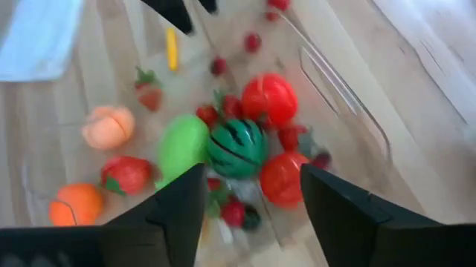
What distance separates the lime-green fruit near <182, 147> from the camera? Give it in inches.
The camera is 9.6 inches from the lime-green fruit near <182, 147>.
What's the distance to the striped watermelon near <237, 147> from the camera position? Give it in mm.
It's about 217 millimetres away.
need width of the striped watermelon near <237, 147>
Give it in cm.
5.9 centimetres, roughly.
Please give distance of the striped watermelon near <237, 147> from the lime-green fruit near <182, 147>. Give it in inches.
~2.4 inches
